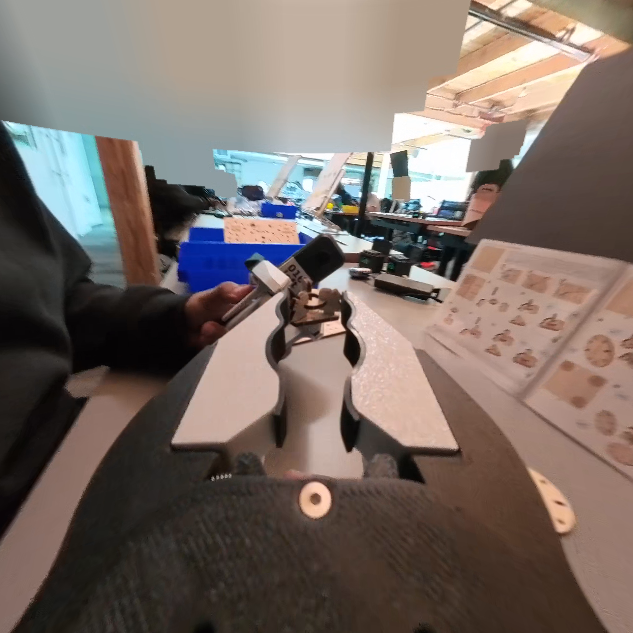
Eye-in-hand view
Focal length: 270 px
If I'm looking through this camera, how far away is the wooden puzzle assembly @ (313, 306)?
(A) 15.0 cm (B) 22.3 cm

A

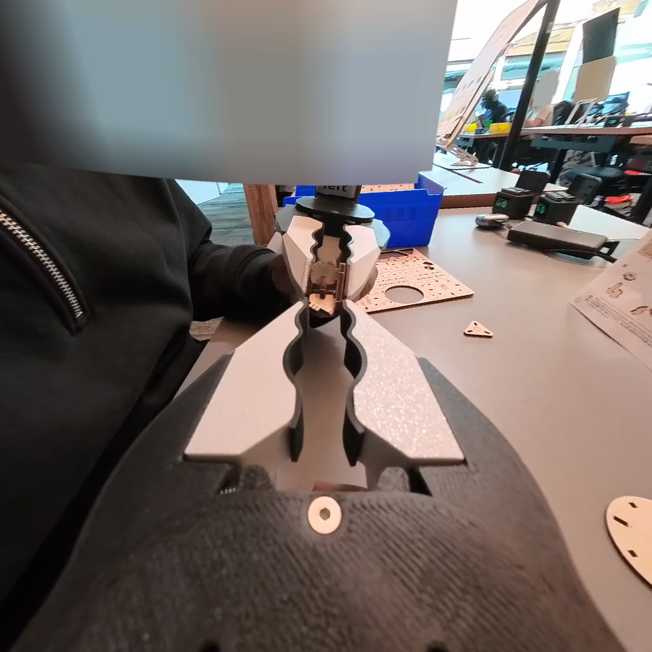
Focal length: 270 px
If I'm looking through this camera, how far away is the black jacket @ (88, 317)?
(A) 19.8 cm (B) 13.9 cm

A

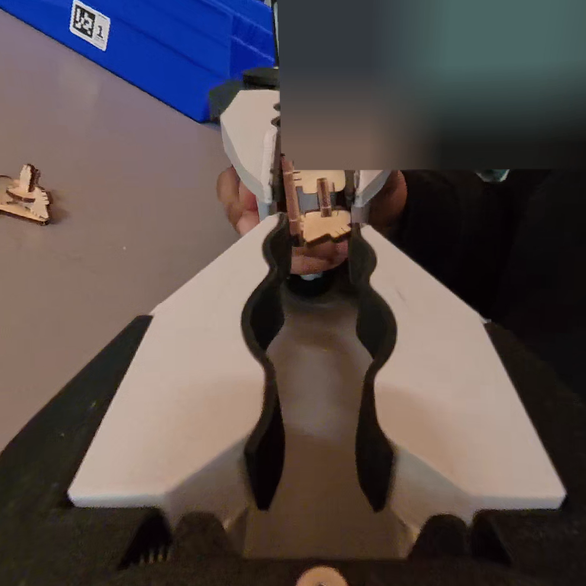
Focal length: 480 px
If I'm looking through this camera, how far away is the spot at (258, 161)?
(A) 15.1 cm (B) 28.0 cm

A

